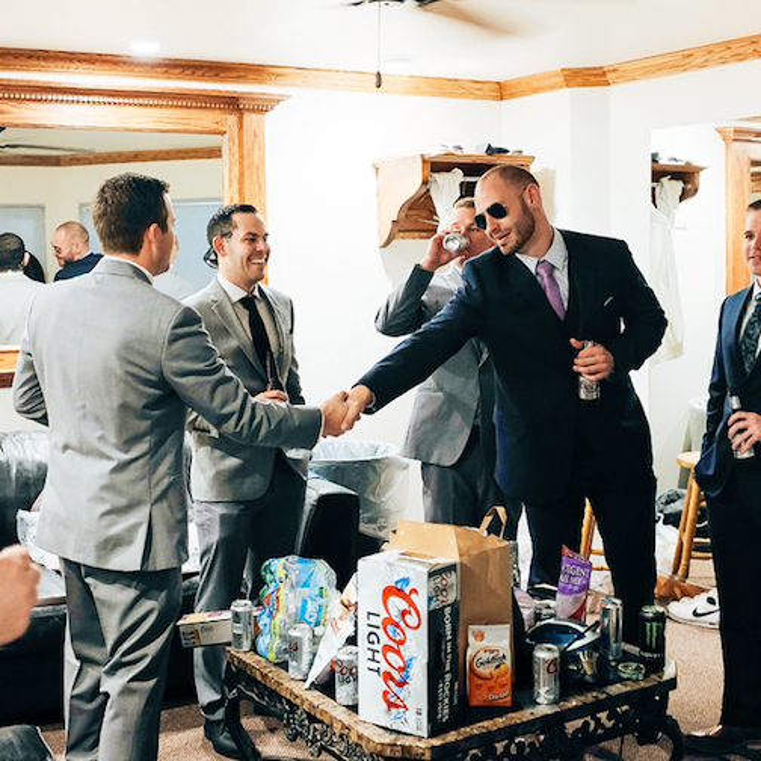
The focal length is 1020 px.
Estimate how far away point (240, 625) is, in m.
2.37
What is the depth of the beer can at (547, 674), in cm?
206.4
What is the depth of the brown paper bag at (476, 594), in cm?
201.6
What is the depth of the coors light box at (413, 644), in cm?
189.3
